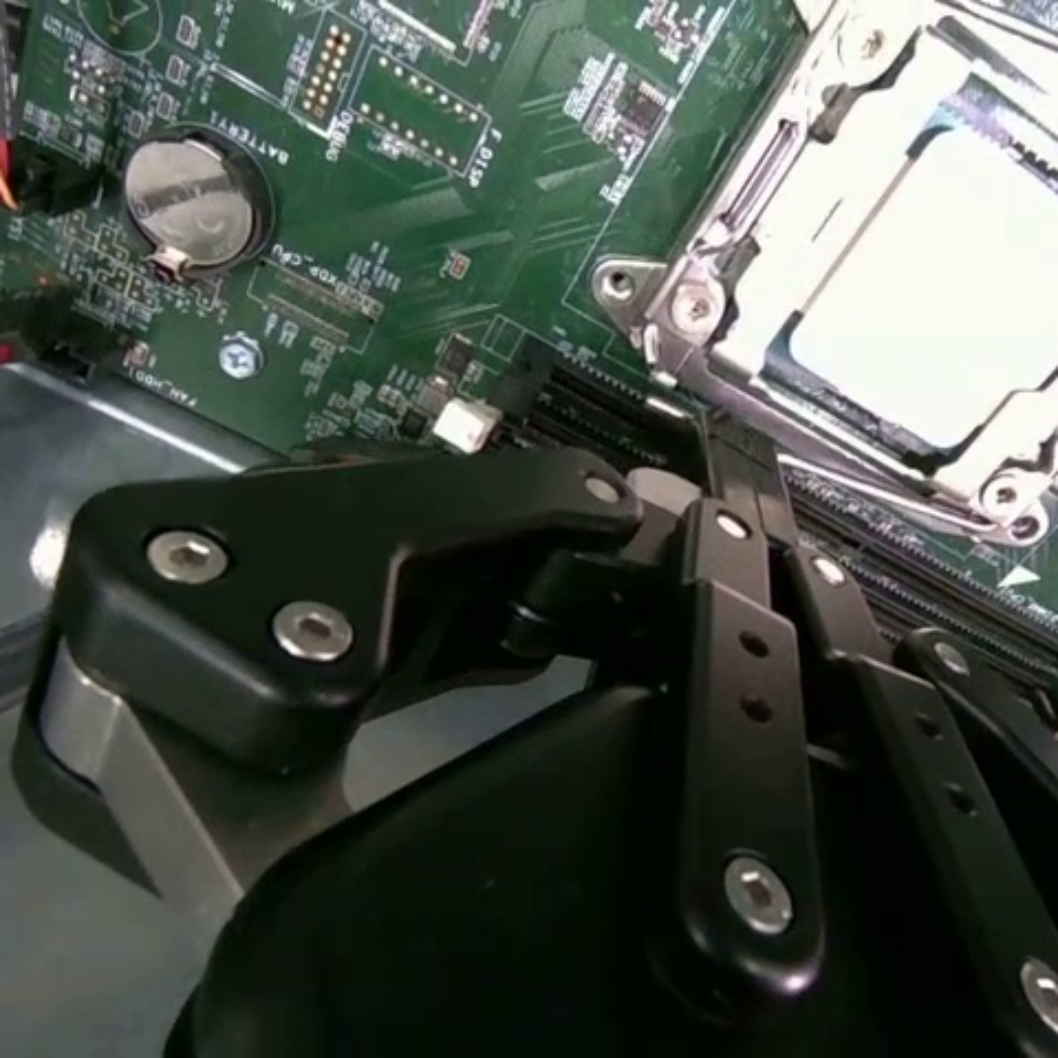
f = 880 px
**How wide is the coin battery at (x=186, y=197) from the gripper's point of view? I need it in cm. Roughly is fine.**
2 centimeters or so.

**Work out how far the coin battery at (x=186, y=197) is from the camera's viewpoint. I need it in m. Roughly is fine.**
0.14 meters, roughly.

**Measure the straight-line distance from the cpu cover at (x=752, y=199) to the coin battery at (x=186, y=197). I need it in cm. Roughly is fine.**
I'd say 9 centimeters.

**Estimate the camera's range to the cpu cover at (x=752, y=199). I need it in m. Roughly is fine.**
Approximately 0.14 meters.

